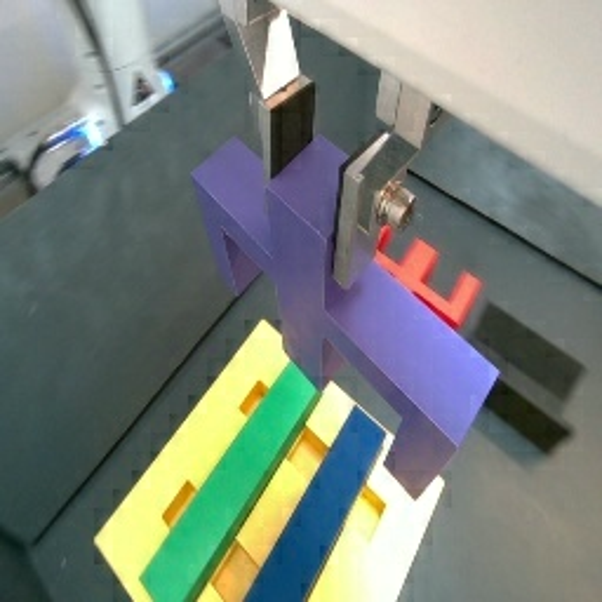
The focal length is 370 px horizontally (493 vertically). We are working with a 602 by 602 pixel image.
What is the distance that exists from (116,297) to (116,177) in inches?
4.00

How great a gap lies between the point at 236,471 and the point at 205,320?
18.9cm

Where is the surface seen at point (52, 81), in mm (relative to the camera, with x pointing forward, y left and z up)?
(691, 457, 317)

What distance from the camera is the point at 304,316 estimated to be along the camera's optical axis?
0.587 feet

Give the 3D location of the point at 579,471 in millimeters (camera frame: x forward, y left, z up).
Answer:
(403, -316, -139)

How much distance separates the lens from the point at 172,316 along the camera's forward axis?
0.451 metres

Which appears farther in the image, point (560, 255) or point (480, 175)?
point (480, 175)

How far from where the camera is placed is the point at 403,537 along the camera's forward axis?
326mm

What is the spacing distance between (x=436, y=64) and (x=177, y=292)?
0.424 metres

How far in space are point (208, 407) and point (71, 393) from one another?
14.7 cm

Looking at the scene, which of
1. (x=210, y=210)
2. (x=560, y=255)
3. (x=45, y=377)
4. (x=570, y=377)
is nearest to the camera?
(x=210, y=210)

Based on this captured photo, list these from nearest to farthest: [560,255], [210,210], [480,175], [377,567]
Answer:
[210,210] → [377,567] → [560,255] → [480,175]

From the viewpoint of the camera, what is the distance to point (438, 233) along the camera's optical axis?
567 millimetres

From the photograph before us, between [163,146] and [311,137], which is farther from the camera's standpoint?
[163,146]

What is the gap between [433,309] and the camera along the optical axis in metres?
0.472

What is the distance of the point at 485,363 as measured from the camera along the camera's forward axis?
0.479 ft

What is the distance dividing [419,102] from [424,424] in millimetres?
91

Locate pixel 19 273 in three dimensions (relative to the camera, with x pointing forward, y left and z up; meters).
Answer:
(0.361, 0.271, 0.022)

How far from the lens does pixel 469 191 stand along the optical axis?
58.6 cm

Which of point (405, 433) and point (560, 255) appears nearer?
point (405, 433)

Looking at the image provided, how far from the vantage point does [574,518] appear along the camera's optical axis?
14.99 inches

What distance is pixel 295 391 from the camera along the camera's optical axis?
1.184ft

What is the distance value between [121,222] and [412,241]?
1.326ft
